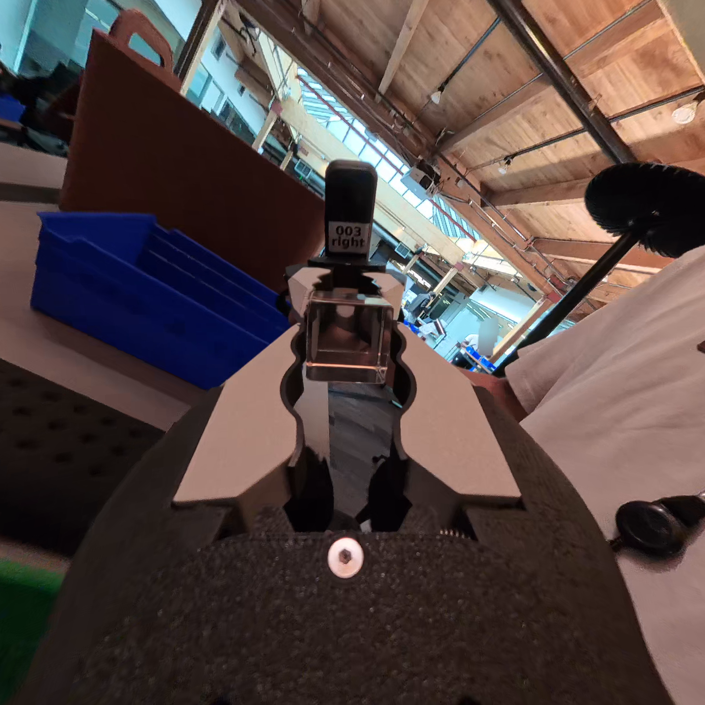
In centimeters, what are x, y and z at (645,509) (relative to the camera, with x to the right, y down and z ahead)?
(20.1, 10.8, 20.3)

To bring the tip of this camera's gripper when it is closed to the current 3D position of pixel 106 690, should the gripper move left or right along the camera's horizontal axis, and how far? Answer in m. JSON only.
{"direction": "left", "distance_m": 0.031}

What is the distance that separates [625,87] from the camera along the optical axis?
89.37 inches

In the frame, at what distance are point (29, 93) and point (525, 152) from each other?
5.07 m

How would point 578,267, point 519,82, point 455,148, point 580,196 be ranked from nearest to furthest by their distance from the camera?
point 519,82 → point 580,196 → point 455,148 → point 578,267

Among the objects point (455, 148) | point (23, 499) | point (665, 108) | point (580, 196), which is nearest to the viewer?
point (23, 499)

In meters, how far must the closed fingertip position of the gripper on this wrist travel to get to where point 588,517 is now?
0.12

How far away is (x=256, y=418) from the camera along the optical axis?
0.267 feet

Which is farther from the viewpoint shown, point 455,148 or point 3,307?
point 455,148

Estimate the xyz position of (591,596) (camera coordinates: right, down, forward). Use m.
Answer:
(0.039, 0.040, 0.049)

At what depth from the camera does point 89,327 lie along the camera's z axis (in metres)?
0.32

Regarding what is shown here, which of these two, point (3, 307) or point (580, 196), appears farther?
point (580, 196)

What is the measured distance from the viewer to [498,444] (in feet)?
0.24

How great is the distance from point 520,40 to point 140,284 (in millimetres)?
3004

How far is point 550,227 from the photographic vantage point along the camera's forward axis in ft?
15.19

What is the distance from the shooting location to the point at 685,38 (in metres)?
0.91

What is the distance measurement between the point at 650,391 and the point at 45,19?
7.31m

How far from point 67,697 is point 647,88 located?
366.3cm

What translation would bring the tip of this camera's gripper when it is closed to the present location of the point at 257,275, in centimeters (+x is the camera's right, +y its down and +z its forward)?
(-18.0, -13.2, 41.1)

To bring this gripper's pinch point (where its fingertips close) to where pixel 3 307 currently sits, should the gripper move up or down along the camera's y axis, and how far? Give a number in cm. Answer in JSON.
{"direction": "up", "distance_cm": 3.0}

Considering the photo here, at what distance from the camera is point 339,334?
0.13 meters

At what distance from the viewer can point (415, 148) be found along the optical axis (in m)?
4.75

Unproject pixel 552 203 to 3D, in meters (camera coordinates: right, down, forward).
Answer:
(2.727, -2.022, 4.027)

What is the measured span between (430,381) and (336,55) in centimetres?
558.4

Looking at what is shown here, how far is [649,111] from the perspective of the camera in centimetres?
230.3

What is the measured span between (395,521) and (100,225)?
0.46m

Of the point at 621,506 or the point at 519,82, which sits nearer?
the point at 621,506
